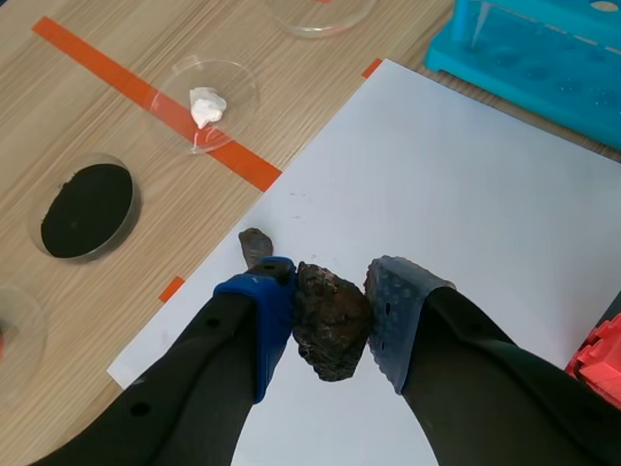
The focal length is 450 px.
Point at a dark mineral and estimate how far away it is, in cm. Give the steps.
Pixel: (330, 325)
Endpoints: (329, 381), (336, 276)
Size in the image = √((336 - 329)² + (381 - 276)²) = 105 px
Real size ≈ 3.5 cm
Depth = focal length × real size / size in the image = 450 × 3.5 / 105 = 15.0 cm
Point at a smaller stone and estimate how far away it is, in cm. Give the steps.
Pixel: (255, 245)
Endpoints: (242, 250), (271, 241)
Size in the image = √((271 - 242)² + (250 - 241)²) = 30 px
Real size ≈ 1.9 cm
Depth = focal length × real size / size in the image = 450 × 1.9 / 30 = 28.5 cm
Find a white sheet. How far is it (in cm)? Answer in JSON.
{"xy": [472, 179], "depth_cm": 28.5}
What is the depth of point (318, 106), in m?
0.330
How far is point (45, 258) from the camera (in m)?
0.336
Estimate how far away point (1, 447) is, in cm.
29.2
